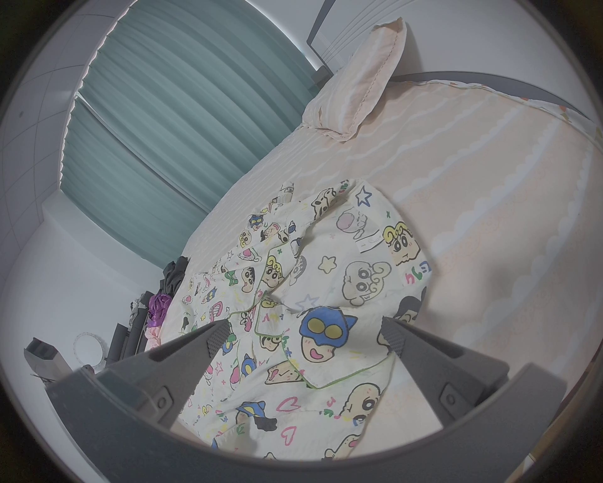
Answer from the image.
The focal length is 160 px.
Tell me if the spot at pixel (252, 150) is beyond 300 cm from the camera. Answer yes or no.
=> no
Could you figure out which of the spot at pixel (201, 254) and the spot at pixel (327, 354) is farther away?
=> the spot at pixel (201, 254)
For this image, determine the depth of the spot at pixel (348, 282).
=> 14.9 cm
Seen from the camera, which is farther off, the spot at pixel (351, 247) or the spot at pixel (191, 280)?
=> the spot at pixel (191, 280)
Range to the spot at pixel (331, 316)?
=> 11.2 cm
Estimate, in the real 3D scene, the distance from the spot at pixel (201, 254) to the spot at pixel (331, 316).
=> 75.7 cm
